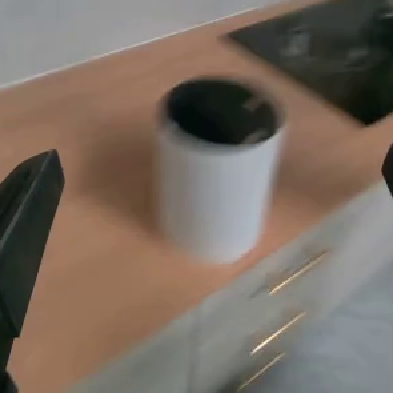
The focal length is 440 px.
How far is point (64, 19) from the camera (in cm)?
86.3
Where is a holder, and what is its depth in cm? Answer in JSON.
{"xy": [219, 202], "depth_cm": 48.9}
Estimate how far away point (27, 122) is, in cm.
77.5
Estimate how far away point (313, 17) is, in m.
1.127
